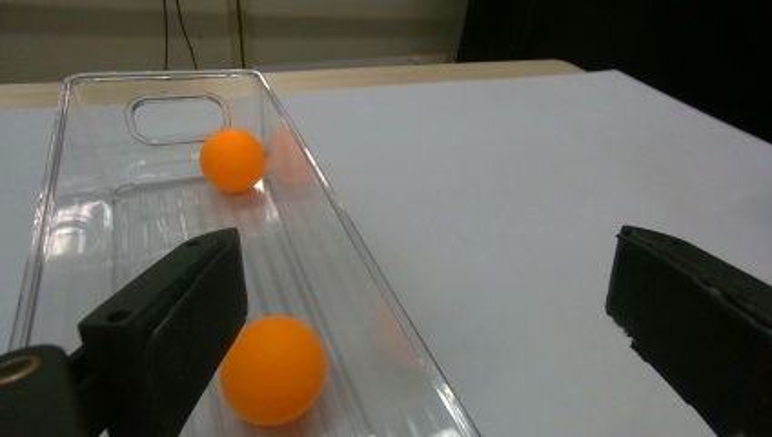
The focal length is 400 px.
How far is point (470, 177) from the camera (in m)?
0.324
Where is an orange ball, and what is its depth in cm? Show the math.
Position in the image: (232, 159)
Endpoints: (210, 137), (255, 182)
Size in pixels = √((255 − 210)² + (182 − 137)²) = 64 px
Real size ≈ 3.6 cm
Distance from the camera = focal length × real size ÷ size in pixels = 400 × 3.6 ÷ 64 = 22.5 cm
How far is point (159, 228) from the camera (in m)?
0.231
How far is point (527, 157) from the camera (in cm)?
36.5
